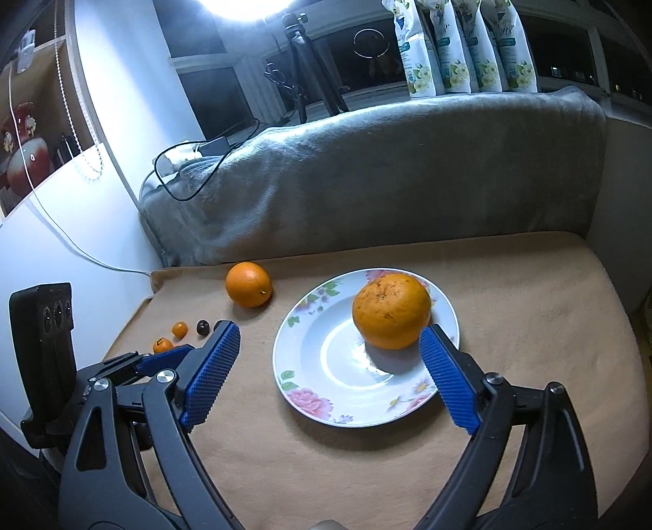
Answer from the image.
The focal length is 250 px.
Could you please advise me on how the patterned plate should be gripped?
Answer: Gently, by its rim
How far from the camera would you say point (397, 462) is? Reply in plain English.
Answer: 5.6 inches from the camera.
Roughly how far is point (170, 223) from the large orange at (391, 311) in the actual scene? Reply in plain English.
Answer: Around 18.7 inches.
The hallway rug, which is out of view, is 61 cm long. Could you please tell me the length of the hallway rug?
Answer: 61 cm
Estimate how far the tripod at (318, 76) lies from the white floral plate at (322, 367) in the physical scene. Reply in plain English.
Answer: The distance is about 15.4 inches.
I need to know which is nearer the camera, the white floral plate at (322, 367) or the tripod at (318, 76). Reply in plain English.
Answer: The white floral plate is nearer the lens.
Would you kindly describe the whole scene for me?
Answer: A dark gripper with blue ribbed pads reaches over a brown surface, where a flowered plate holds a piece of orange fruit. More round fruit lies to the left of the plate. Behind them are a grey cloth, a bright lamp, a tripod and a row of upright packages near dark windows.
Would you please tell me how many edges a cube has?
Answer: Twelve
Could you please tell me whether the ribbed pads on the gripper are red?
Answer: No, they are blue
